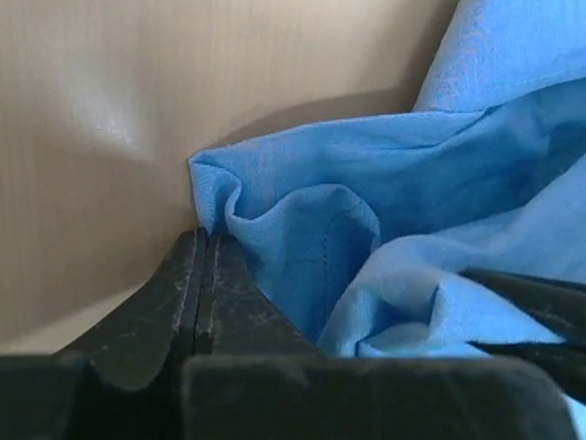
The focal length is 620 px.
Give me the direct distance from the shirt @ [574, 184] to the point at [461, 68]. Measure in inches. 1.5 inches
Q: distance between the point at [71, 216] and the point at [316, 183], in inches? 2.3 inches
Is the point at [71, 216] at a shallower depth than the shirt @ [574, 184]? yes
